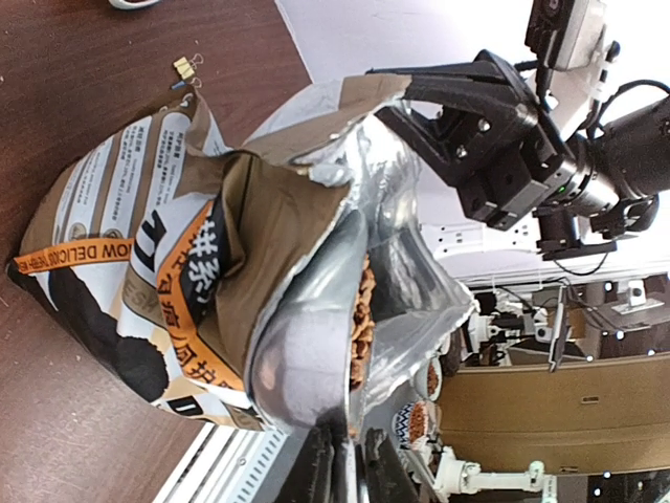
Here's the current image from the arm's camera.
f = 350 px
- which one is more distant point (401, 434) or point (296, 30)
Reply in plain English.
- I think point (401, 434).
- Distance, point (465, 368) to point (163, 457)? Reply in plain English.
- 119.4 inches
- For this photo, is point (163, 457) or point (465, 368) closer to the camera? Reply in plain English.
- Point (163, 457) is in front.
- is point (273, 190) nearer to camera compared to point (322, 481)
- no
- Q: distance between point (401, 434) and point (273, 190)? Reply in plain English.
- Close to 27.6 inches.
